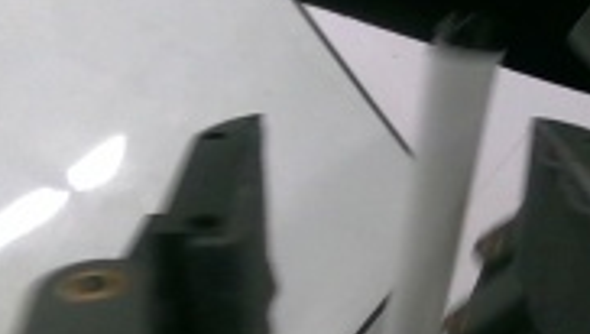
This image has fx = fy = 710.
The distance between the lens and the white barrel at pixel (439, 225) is 11 cm.
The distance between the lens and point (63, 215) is 22 cm.
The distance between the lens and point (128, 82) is 26 cm.
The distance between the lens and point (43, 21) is 25 cm.
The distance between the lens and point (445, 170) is 10 cm.
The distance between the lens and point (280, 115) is 29 cm.
